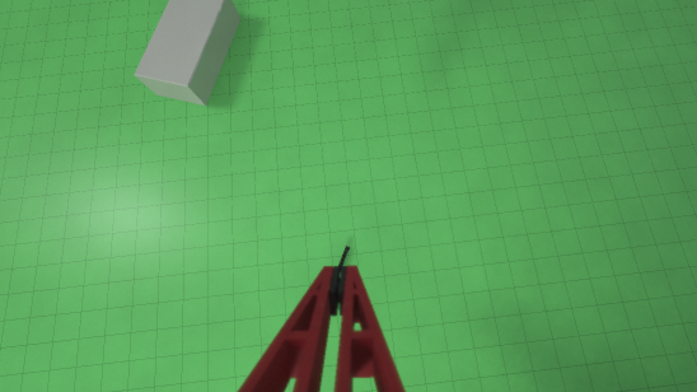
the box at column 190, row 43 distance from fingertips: 22.0 centimetres
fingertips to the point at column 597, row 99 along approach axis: 14.5 centimetres
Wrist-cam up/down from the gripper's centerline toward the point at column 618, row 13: Up
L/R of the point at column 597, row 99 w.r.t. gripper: Right
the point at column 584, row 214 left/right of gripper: Right
